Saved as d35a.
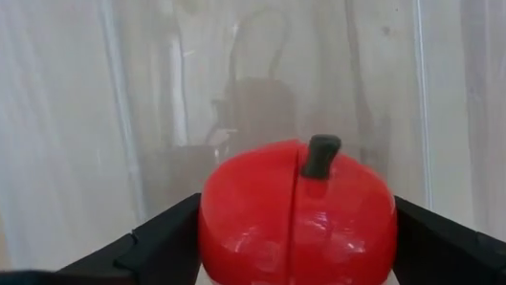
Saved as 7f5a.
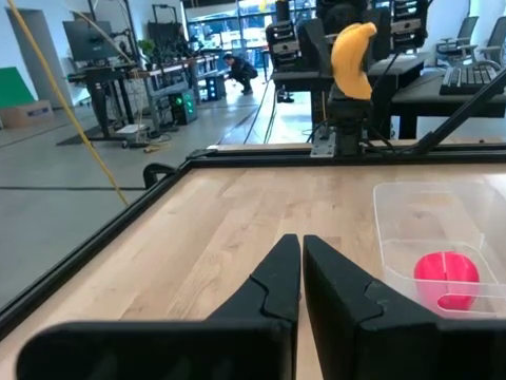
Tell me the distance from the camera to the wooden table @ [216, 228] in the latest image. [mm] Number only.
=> 540
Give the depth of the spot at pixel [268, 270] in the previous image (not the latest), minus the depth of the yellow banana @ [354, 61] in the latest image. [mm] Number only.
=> -257
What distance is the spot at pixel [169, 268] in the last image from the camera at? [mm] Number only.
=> 454
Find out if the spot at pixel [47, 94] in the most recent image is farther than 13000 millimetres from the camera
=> no
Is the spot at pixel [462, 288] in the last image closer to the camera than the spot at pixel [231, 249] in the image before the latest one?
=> no
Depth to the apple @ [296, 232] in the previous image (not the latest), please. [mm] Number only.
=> 72
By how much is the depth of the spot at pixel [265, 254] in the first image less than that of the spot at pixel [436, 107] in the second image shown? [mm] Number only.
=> 878
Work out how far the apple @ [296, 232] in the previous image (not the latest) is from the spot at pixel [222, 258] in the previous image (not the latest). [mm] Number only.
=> 20
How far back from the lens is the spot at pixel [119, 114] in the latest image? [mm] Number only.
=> 4824
